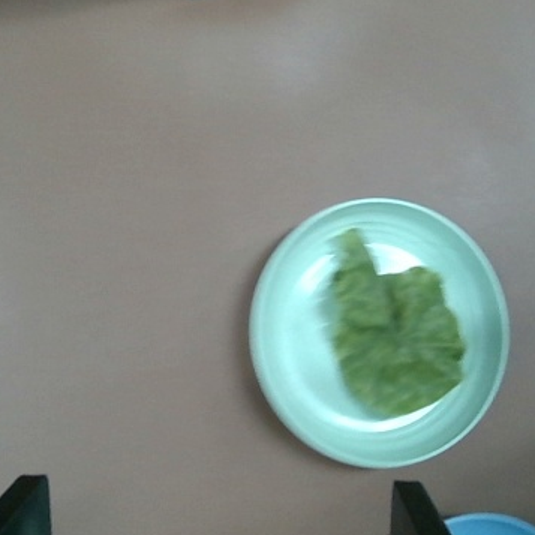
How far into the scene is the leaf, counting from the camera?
Approximately 448 mm.

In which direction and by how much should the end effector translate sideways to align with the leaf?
118 mm to the right.

